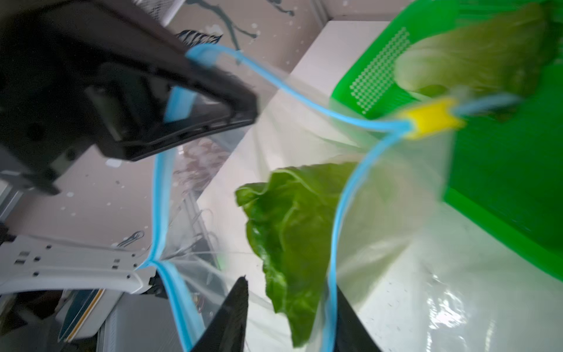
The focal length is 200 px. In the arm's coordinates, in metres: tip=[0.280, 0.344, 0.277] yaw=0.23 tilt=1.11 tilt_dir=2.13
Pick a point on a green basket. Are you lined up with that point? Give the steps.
Green basket: pixel (505, 188)
Spot straight below the gripper: (382, 298)
Offset right in the image ≈ 0.177 m
Offset up in the image ≈ 0.115 m
Image right, in the arm's axes = (cos(yaw), sin(yaw)) = (cos(0.23), sin(0.23)) = (0.974, 0.228)
Image up, in the arm's axes = (-sin(yaw), cos(yaw)) = (-0.228, 0.974)
Move = offset right × image right + offset up × image up = 0.177 × (0.974, 0.228) + 0.115 × (-0.228, 0.974) = (0.146, 0.152) m
Goal = tip + move = (0.280, 0.344) + (0.146, 0.152) = (0.426, 0.496) m
Distance to move = √(0.146² + 0.152²) = 0.211 m
Lined up (within 0.02 m)? 0.211 ≥ 0.02, so no
